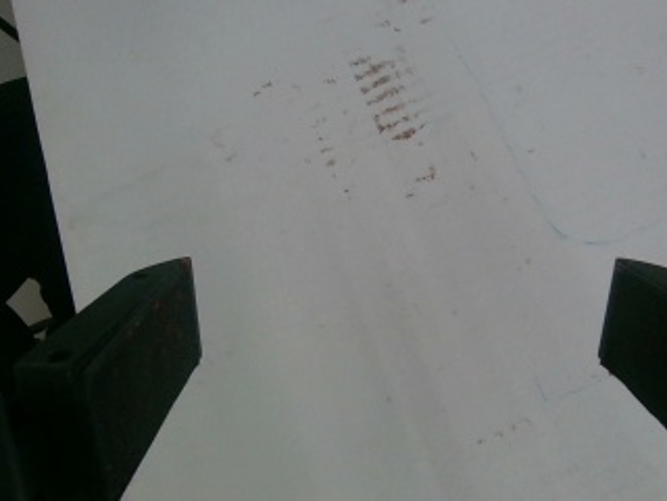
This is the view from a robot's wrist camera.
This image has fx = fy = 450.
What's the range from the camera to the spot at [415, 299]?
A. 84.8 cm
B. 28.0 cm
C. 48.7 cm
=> B. 28.0 cm
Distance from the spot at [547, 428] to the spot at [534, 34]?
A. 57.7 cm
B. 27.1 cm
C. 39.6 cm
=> B. 27.1 cm
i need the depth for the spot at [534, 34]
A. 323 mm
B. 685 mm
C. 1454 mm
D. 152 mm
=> A. 323 mm
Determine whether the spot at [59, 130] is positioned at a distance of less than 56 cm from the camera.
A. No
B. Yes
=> B. Yes
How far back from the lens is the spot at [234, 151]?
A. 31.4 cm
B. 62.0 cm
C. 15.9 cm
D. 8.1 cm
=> A. 31.4 cm
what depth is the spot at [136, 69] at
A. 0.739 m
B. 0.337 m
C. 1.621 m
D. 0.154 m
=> B. 0.337 m
